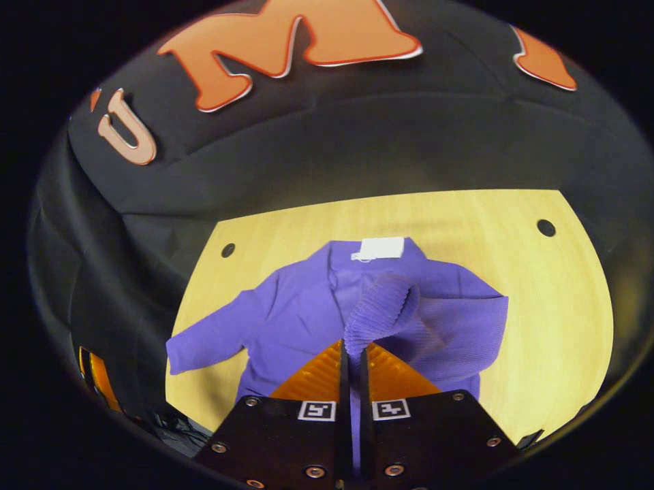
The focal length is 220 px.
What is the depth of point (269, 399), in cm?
6.5
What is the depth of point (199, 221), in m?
0.665
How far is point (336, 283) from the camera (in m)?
0.421
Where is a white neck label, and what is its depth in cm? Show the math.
Location: (379, 248)
Edges: (359, 250), (404, 248)
Apparent size = sqrt((404 - 359)**2 + (250 - 248)**2) = 45 px
Real size ~ 9.2 cm
Distance from the camera = focal length * real size / apparent size = 220 * 9.2 / 45 = 45.0 cm
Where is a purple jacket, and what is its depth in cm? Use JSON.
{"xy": [311, 309], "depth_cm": 39.2}
